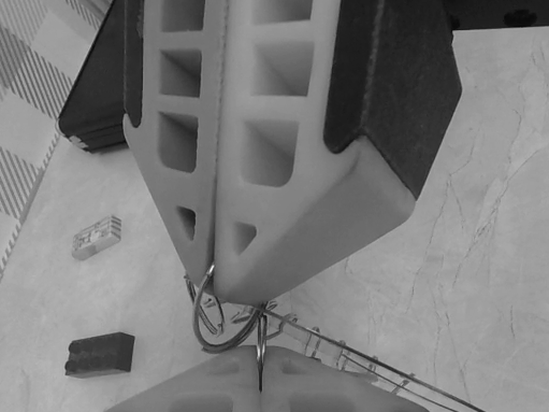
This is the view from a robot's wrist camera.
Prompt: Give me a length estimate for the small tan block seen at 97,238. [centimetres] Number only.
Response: 6.3

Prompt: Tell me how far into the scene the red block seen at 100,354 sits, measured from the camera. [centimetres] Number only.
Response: 36.9

